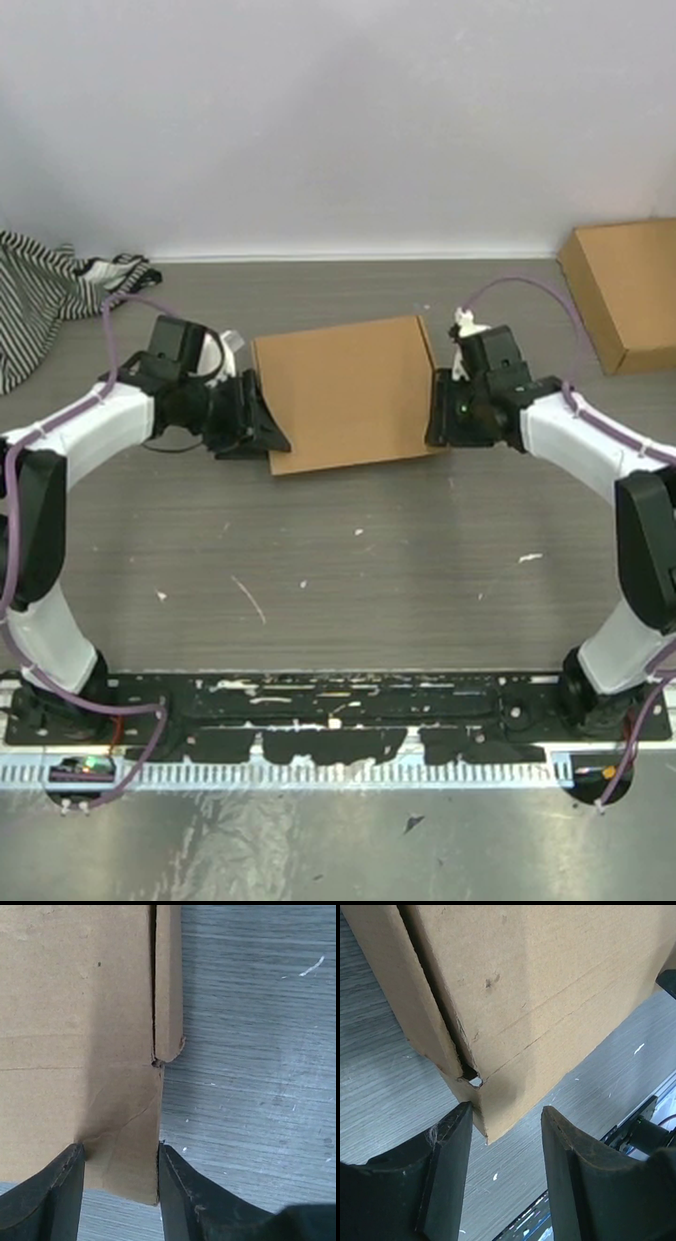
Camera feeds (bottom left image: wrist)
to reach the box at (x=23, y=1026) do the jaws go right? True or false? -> False
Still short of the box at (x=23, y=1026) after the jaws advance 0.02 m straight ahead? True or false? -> True
